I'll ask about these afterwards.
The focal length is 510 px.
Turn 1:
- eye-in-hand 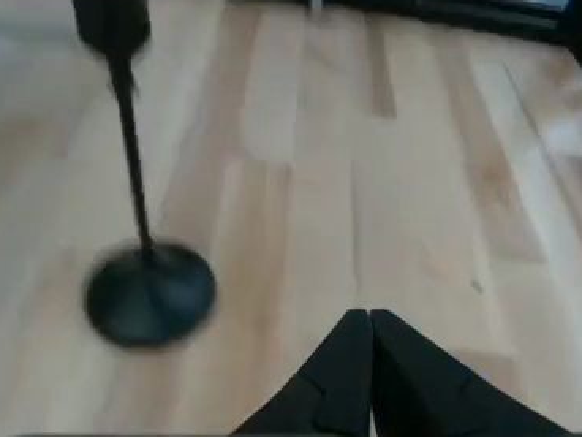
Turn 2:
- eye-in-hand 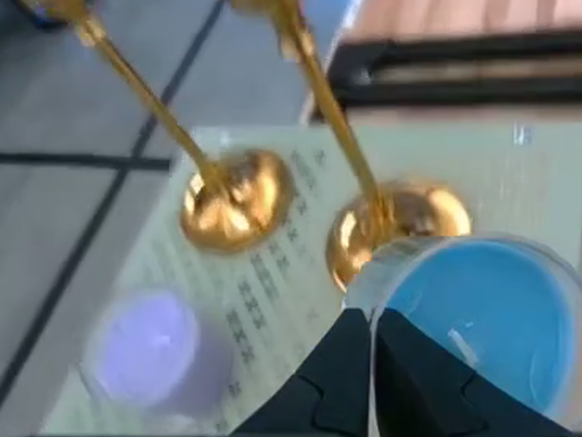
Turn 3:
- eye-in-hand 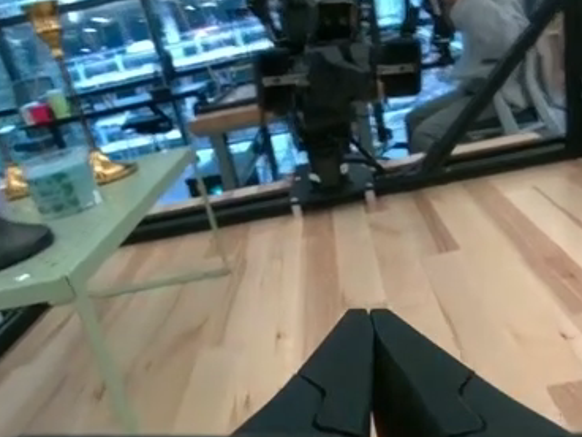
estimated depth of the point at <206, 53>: 420.5 centimeters
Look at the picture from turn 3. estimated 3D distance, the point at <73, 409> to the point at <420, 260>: 36.0 centimeters
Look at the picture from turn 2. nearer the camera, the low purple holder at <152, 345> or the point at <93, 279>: the low purple holder at <152, 345>
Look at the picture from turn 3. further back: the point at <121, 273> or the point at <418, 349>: the point at <121, 273>
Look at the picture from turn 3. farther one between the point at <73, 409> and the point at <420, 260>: the point at <420, 260>
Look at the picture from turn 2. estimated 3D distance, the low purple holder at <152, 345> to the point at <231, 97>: 213.5 centimeters
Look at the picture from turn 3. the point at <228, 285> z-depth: 59.5 centimeters
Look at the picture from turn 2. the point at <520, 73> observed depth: 44.6 centimeters
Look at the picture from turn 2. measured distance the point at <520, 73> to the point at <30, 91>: 321.8 centimeters
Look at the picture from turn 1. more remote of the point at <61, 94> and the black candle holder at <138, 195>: the point at <61, 94>
